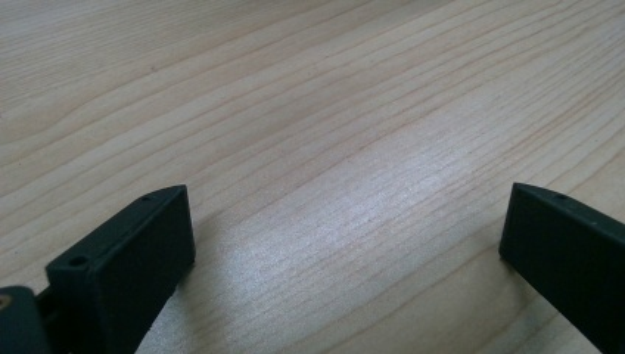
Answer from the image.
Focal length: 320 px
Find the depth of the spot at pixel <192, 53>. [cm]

11.6

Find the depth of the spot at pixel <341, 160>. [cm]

9.7

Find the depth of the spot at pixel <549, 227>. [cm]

6.3

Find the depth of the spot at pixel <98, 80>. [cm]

10.9

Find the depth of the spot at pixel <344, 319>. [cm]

7.6

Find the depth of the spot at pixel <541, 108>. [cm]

10.8

